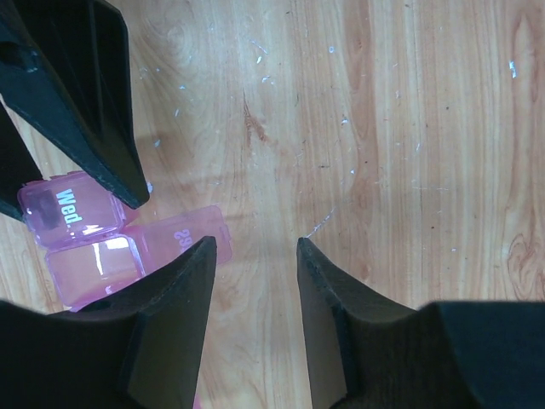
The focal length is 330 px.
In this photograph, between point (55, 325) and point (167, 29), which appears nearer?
point (55, 325)

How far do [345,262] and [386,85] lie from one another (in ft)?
0.348

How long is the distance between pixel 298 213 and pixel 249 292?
5.9 centimetres

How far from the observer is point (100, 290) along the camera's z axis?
0.144 metres

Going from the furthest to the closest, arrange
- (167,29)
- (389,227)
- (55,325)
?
1. (389,227)
2. (167,29)
3. (55,325)

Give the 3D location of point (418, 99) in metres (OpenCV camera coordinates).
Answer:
(0.085, -0.059, 0.187)

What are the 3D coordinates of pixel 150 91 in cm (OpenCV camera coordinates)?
(-6.7, -6.2, 18.5)

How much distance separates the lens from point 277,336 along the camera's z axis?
8.44 inches

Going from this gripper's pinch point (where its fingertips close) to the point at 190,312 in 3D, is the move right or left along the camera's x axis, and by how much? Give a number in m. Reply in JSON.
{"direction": "left", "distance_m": 0.019}

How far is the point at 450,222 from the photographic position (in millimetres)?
201

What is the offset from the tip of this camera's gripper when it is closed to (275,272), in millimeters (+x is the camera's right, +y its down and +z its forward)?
(10, 24, 57)

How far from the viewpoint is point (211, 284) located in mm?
144

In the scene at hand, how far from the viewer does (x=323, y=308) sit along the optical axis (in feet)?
0.259

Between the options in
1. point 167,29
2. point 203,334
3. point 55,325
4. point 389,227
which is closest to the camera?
point 55,325

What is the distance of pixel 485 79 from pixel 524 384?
0.670 feet

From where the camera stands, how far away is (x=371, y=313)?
0.067 m

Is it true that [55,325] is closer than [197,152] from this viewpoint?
Yes

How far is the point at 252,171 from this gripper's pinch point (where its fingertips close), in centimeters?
5.9

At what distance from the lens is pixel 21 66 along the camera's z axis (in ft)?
0.276

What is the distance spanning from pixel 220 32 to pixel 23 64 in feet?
0.385

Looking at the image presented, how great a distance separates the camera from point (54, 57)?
0.348ft

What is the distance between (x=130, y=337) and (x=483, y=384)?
0.055m

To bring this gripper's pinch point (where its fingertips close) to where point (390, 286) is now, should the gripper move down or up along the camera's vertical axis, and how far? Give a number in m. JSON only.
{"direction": "down", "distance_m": 0.034}

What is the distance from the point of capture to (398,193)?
19.8 cm

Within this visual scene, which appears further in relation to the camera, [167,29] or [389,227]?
[389,227]

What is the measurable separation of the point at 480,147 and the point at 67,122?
0.208 metres

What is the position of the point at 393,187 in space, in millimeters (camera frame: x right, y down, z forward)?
(74, -9, 197)
